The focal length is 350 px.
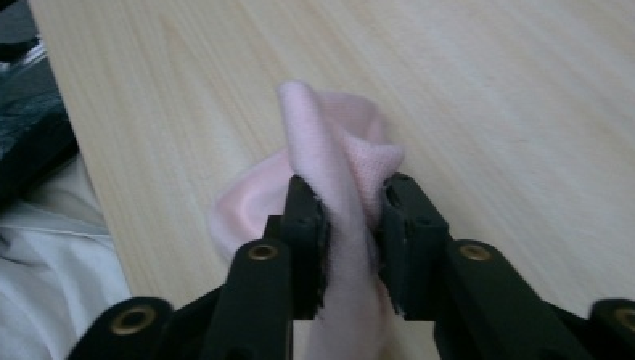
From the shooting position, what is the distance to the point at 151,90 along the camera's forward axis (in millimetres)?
182

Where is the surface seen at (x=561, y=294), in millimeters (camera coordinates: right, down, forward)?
(82, 39, 116)

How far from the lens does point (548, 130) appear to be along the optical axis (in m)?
0.130

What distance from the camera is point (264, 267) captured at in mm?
64

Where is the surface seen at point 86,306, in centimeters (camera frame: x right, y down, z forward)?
(-12.7, 6.9, 19.1)

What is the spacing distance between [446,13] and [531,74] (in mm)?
45

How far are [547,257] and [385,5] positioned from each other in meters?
0.126

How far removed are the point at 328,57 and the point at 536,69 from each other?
8.6cm

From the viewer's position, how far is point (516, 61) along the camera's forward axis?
0.140 metres

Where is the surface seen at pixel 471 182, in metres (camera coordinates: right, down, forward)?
(0.059, 0.001, 0.132)

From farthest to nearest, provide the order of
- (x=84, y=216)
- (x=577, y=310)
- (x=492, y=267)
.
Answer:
(x=84, y=216) > (x=577, y=310) > (x=492, y=267)

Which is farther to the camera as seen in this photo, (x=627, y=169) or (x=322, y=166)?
(x=627, y=169)

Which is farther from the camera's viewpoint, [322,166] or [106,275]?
[106,275]

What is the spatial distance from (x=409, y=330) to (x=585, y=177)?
0.083 metres

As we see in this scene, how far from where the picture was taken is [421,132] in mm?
142

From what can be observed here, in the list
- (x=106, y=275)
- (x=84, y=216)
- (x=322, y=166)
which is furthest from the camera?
(x=84, y=216)

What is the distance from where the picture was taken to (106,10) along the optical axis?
208mm

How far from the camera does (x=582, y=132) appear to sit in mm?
127

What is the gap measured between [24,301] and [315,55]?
0.680 feet

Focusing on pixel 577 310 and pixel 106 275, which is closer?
pixel 577 310

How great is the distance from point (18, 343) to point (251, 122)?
17.3 cm

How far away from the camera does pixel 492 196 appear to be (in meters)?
0.129

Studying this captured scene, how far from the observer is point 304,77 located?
0.530 feet
